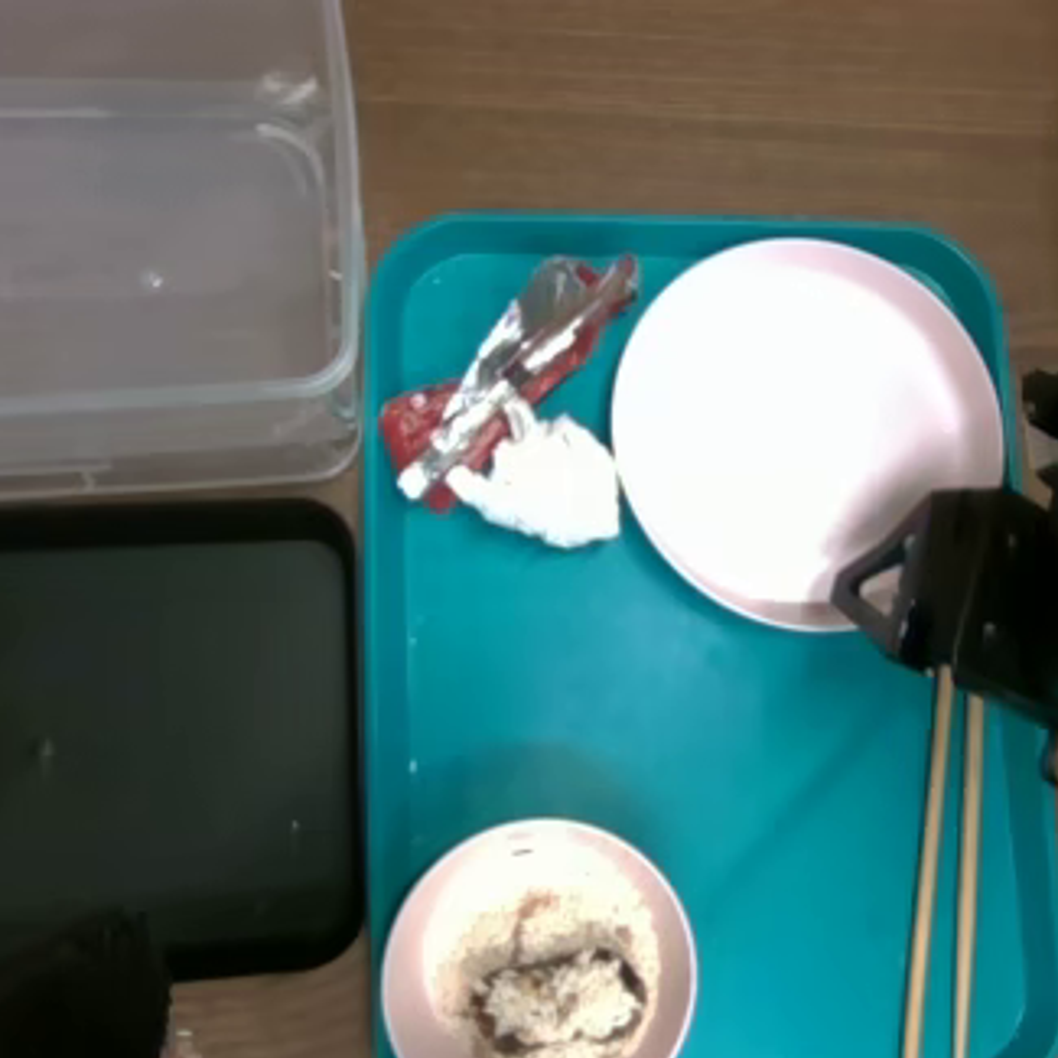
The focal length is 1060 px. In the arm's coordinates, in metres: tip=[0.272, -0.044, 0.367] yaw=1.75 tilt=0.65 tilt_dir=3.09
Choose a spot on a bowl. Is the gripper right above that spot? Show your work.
Bowl: pixel (529, 857)
Spot straight below the gripper: (521, 820)
Gap right in the image ≈ 0.004 m
Gap up in the image ≈ -0.015 m
Image right, in the arm's axes = (cos(yaw), sin(yaw)) = (cos(1.75), sin(1.75)) = (-0.178, 0.984)
Image up, in the arm's axes = (-sin(yaw), cos(yaw)) = (-0.984, -0.178)
Move = gap right × image right + gap up × image up = 0.004 × (-0.178, 0.984) + (-0.015) × (-0.984, -0.178) = (0.014, 0.007) m
Target = tip + move = (0.272, -0.044) + (0.014, 0.007) = (0.286, -0.037) m
Distance to move = √(0.014² + 0.007²) = 0.016 m
Lined up (within 0.02 m)? 0.016 < 0.02, so yes
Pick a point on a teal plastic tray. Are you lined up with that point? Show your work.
Teal plastic tray: pixel (581, 698)
Spot straight below the gripper: (521, 820)
Gap right in the image ≈ 0.026 m
Gap up in the image ≈ 0.052 m
Image right, in the arm's axes = (cos(yaw), sin(yaw)) = (cos(1.75), sin(1.75)) = (-0.178, 0.984)
Image up, in the arm's axes = (-sin(yaw), cos(yaw)) = (-0.984, -0.178)
Move = gap right × image right + gap up × image up = 0.026 × (-0.178, 0.984) + 0.052 × (-0.984, -0.178) = (-0.056, 0.016) m
Target = tip + move = (0.272, -0.044) + (-0.056, 0.016) = (0.216, -0.028) m
Distance to move = √((-0.056)² + 0.016²) = 0.058 m
Lined up (within 0.02 m)? 0.058 ≥ 0.02, so no
